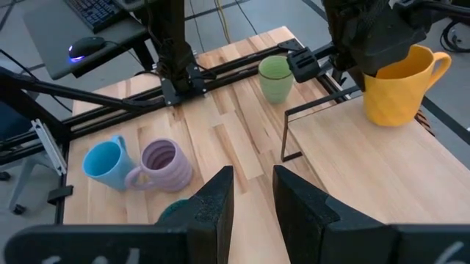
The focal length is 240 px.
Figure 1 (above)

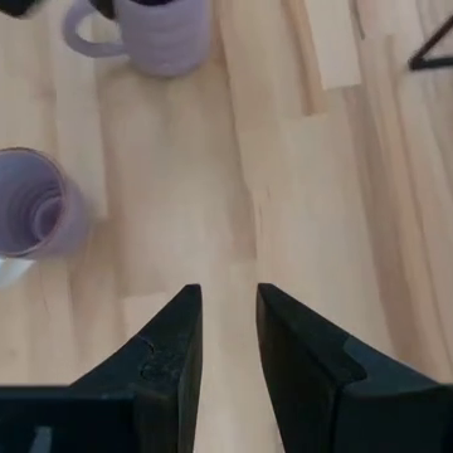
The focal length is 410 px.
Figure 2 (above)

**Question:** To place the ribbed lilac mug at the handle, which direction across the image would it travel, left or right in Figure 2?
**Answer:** left

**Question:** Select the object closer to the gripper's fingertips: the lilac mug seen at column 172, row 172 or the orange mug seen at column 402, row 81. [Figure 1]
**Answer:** orange mug

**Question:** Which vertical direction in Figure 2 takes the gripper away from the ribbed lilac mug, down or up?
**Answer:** down

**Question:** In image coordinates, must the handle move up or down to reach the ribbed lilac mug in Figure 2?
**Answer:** up

